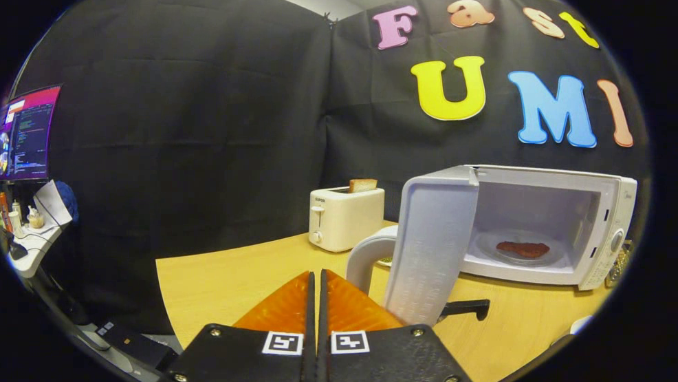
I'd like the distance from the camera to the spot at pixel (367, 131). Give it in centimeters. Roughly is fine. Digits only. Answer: 98
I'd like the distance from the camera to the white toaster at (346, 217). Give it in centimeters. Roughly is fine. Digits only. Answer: 53
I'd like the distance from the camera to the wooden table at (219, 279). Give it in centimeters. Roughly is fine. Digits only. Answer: 36
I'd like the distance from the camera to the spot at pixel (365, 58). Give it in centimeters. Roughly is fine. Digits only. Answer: 95
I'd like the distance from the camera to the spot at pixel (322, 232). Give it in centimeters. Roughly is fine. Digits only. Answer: 56
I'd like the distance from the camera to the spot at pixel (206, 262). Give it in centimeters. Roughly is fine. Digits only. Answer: 42
